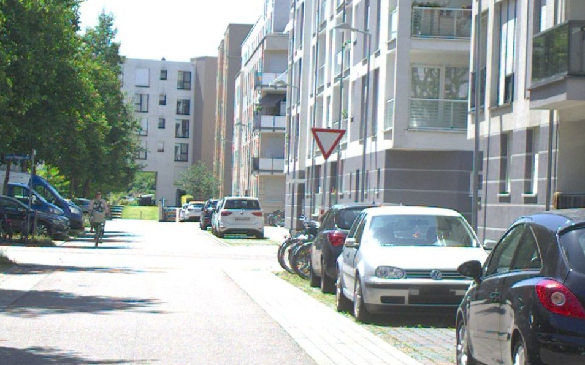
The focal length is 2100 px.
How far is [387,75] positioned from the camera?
71.5 m

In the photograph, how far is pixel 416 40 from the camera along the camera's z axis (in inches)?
2536

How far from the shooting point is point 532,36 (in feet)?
145

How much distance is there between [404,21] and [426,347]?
46.5 meters

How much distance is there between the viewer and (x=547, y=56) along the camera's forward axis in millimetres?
41850

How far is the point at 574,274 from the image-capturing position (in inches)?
553

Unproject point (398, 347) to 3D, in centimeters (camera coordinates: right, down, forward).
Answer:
(108, 167, 2139)

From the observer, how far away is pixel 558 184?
39.9 m

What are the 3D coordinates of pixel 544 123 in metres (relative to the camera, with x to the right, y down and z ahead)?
(4.97, -1.16, 41.85)

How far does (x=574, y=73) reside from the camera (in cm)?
3604

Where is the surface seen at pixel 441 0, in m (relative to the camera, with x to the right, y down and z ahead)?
(4.53, -5.51, 64.59)

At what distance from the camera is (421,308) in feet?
82.8

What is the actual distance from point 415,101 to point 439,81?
335 cm

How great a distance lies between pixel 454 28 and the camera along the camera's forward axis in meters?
64.6
